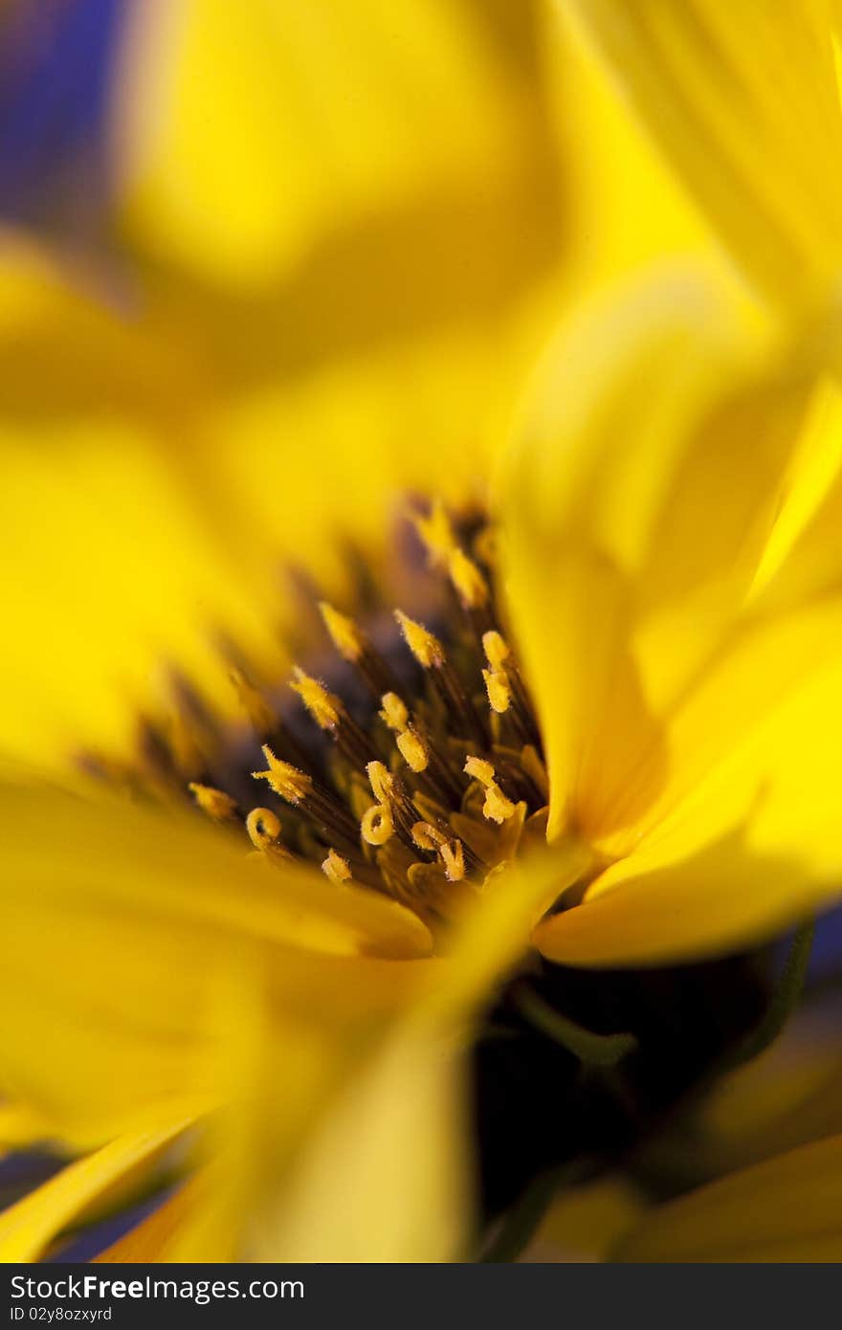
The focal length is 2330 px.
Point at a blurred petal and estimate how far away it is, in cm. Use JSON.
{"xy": [636, 535], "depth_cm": 5.4}
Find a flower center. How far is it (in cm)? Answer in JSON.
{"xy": [391, 742], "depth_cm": 7.1}
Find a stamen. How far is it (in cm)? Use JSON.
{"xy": [442, 677], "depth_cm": 6.8}
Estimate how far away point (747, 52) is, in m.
0.055
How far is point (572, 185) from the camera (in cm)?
6.8
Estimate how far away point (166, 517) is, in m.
0.075
